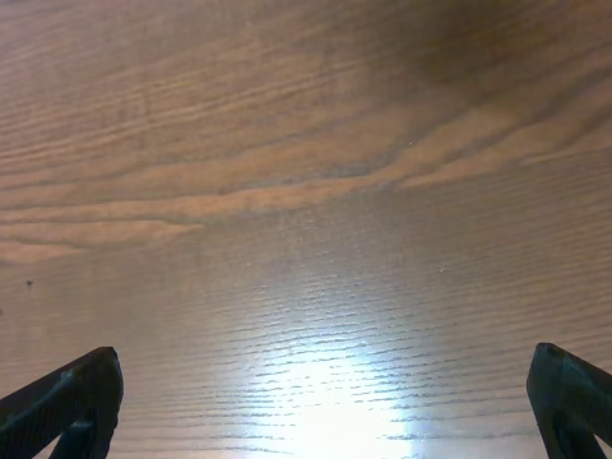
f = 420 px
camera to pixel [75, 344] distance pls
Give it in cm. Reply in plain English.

Looks like 33.2cm.

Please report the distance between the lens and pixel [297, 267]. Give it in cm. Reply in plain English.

Approximately 28.3cm.

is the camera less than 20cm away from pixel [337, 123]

nope

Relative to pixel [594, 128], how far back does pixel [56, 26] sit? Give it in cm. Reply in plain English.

It's 9.3cm deeper.

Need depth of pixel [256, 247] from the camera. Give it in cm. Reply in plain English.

Depth: 29.1cm.

